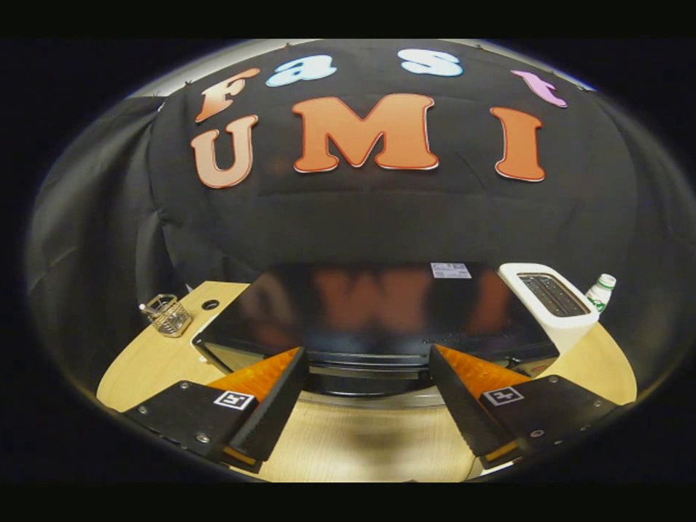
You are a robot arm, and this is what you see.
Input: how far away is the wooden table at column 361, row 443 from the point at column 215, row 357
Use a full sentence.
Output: The segment joining the point at column 215, row 357 and the wooden table at column 361, row 443 has a length of 8.5 in.
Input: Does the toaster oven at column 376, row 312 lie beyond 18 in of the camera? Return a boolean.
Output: false
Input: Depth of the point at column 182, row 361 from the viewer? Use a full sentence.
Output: The z-distance from the camera to the point at column 182, row 361 is 14.6 in.
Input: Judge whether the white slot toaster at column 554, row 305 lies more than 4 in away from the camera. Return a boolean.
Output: true
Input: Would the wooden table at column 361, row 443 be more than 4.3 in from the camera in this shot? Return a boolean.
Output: true
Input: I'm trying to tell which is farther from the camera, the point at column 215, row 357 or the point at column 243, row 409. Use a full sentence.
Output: Checking the point at column 215, row 357 against the point at column 243, row 409, the farther from the camera turns out to be the point at column 215, row 357.
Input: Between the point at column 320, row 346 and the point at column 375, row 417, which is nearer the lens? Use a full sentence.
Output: In the comparison between the point at column 375, row 417 and the point at column 320, row 346, the closer to the camera is the point at column 320, row 346.
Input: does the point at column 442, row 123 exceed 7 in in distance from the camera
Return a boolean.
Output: true
